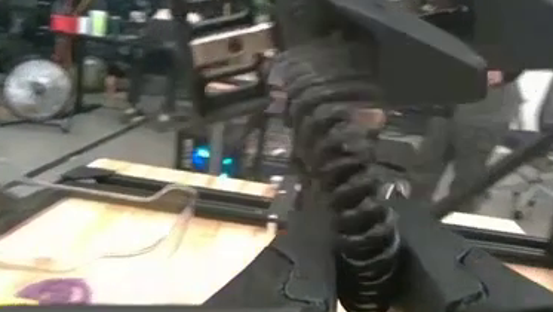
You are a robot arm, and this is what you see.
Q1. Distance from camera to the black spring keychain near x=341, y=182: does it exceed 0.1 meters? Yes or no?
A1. no

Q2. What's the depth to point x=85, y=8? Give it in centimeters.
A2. The camera is 437.1 centimeters from point x=85, y=8.

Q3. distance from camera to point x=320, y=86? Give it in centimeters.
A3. Somewhere near 8.9 centimeters.

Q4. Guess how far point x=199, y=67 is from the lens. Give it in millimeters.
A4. It's roughly 180 millimeters from the lens.

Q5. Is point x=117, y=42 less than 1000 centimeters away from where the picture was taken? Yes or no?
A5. yes

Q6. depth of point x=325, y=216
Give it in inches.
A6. 3.4 inches.

